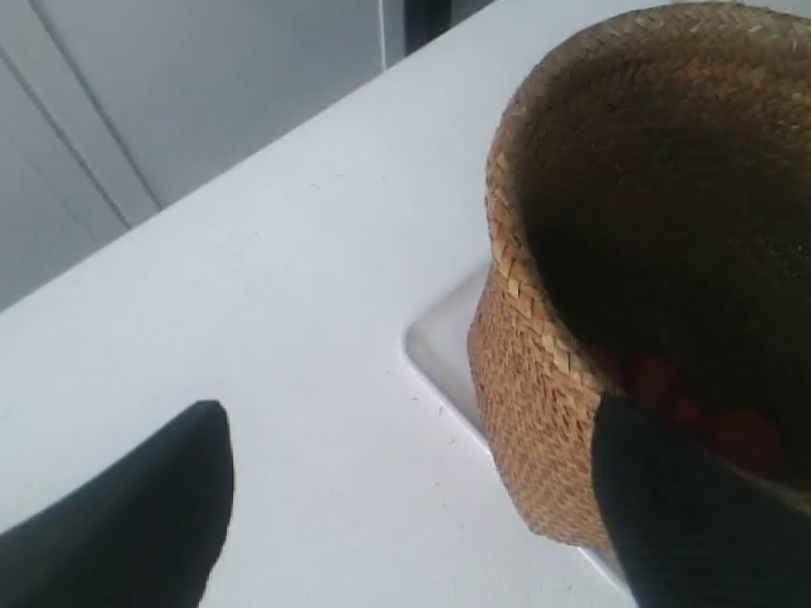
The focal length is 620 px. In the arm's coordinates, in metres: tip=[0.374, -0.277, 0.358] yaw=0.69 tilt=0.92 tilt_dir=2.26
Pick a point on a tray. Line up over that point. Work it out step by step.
Tray: pixel (444, 343)
Going straight down, the gripper lands at: (406, 603)
Gap right in the picture ≈ 0.031 m
Gap up in the picture ≈ 0.183 m
Picture right, in the arm's axes = (cos(yaw), sin(yaw)) = (cos(0.69), sin(0.69)) = (0.771, 0.637)
Picture up, in the arm's axes = (-sin(yaw), cos(yaw)) = (-0.637, 0.771)
Move = gap right × picture right + gap up × picture up = 0.031 × (0.771, 0.637) + 0.183 × (-0.637, 0.771) = (-0.093, 0.161) m
Target = tip + move = (0.374, -0.277) + (-0.093, 0.161) = (0.281, -0.116) m
Length of the move = √((-0.093)² + 0.161²) = 0.186 m
Lined up before moving (within 0.02 m)? 0.186 ≥ 0.02, so no
